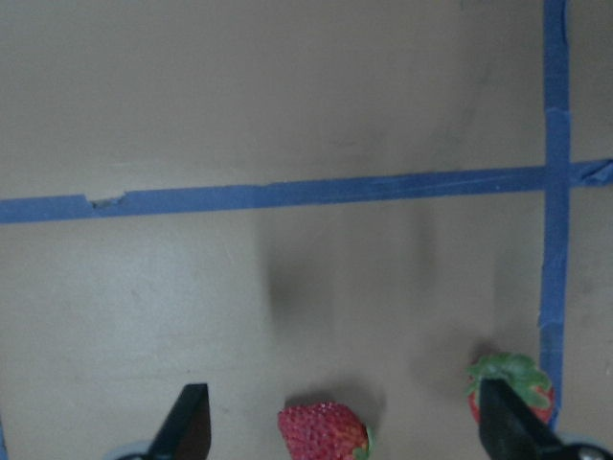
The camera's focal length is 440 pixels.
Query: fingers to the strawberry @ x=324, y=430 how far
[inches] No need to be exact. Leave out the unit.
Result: 1
